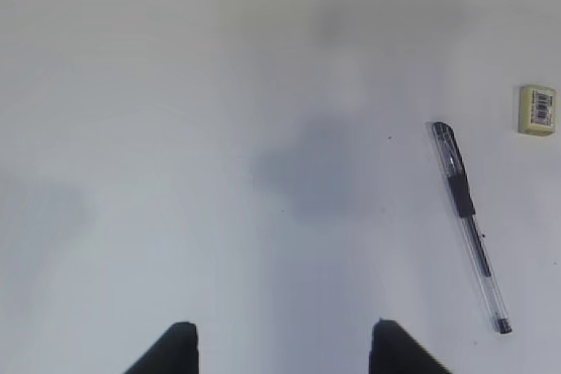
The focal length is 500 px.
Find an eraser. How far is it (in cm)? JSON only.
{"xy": [538, 107], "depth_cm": 35.4}
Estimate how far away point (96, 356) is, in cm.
30.5
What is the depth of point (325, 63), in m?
0.344
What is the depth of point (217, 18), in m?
0.335
